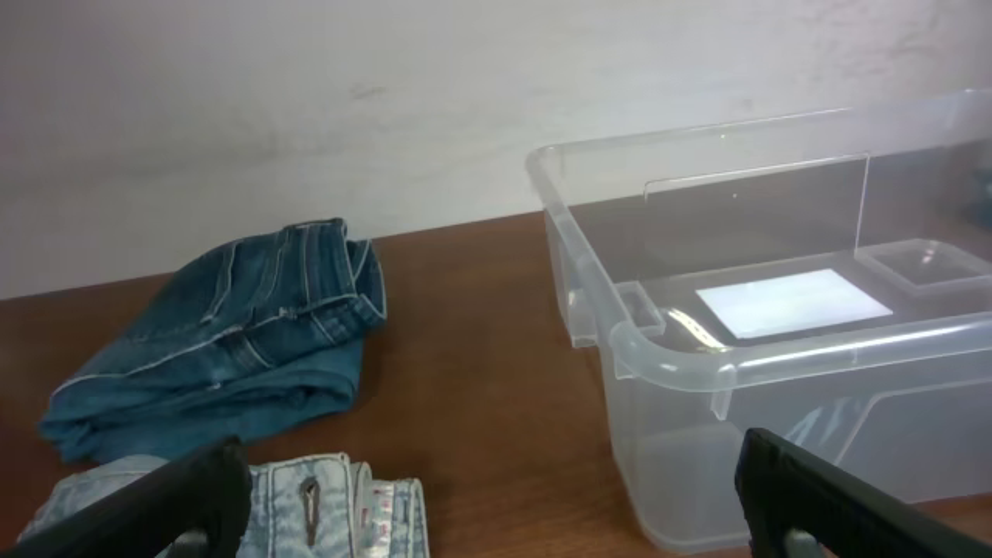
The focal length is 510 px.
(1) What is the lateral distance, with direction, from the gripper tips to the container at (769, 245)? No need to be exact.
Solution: That's 24 centimetres to the right.
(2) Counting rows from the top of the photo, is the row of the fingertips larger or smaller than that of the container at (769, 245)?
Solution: The row number is larger for the fingertips.
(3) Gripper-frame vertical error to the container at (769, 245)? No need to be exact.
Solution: For the arm to point straight at the container at (769, 245), its up/down shift in the tool frame is 10 centimetres down.
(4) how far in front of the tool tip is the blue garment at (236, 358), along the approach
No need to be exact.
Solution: About 21 centimetres along the axis.
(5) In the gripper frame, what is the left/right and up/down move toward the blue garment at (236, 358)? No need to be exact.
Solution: You'd move 18 centimetres to the left and 13 centimetres down.
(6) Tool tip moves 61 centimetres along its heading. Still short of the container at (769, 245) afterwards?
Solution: No.
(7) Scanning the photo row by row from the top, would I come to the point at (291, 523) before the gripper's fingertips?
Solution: No.
